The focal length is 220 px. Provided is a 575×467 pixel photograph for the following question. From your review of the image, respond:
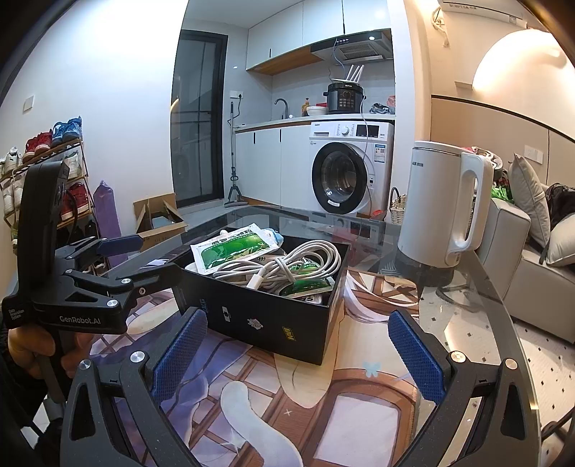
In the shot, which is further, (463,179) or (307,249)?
(463,179)

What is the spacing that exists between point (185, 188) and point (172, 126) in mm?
707

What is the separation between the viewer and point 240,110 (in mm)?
2129

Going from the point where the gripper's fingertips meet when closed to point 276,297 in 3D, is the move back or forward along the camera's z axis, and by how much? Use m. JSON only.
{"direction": "forward", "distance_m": 0.037}

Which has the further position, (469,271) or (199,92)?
(199,92)

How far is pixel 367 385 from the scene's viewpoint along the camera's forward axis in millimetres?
162

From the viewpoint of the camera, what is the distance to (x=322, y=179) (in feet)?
4.888

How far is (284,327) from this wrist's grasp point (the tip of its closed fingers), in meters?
0.058

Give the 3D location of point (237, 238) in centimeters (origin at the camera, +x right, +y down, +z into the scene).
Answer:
(-6.8, -1.2, 24.2)

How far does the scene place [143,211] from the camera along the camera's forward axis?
1.155 metres

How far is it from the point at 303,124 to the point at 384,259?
1545 mm

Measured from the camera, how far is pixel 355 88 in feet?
4.036

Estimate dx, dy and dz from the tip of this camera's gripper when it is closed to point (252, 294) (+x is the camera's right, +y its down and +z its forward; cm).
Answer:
(-3.8, 0.0, 4.4)

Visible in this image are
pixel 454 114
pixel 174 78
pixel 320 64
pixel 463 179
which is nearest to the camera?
pixel 463 179

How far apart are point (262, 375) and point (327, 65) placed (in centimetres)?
255.5

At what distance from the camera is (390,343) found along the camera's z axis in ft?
0.673

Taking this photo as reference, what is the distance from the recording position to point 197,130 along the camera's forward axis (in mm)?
1934

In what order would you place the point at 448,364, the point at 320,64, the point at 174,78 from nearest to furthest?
the point at 448,364
the point at 174,78
the point at 320,64

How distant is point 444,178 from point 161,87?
5.682 ft

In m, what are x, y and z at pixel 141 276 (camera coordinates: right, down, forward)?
(-0.111, 0.020, 0.127)

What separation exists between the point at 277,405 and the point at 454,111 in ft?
6.391

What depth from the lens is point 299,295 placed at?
21.2 cm

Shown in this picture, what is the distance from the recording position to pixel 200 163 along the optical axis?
6.932 feet

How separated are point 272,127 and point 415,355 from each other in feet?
6.914

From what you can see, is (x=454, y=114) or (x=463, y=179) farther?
(x=454, y=114)

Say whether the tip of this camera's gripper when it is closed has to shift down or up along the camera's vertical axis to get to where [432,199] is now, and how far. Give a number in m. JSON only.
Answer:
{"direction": "up", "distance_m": 0.123}

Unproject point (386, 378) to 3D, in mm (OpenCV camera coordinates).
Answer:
(81, 120, 166)
